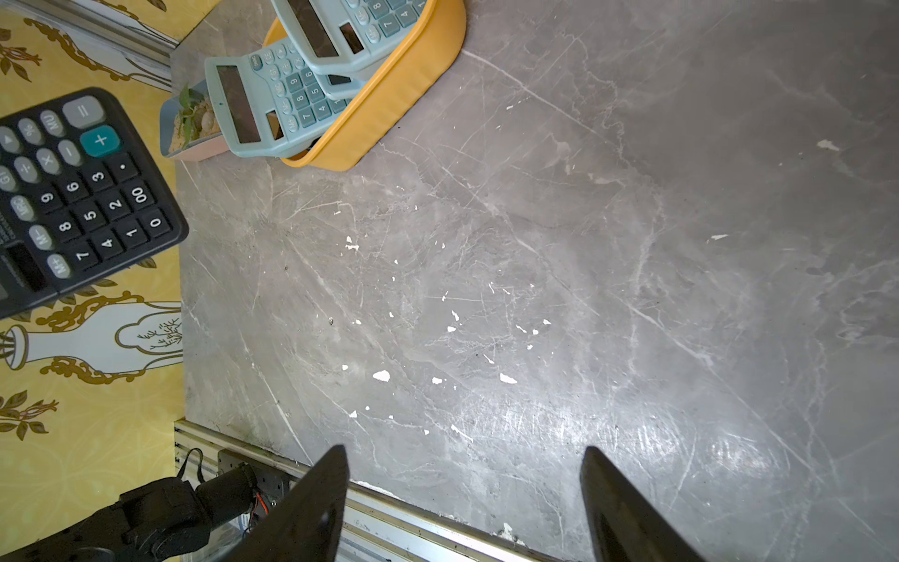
Measured in the wrist cam image, the black calculator located at (89, 207)'s vertical distance from the end effector's aim line is 30mm up.
In the pointing direction, the distance still to close between the jaws and the black calculator located at (89, 207) is 166mm.
Measured against the claw, the black calculator located at (89, 207) lies left.
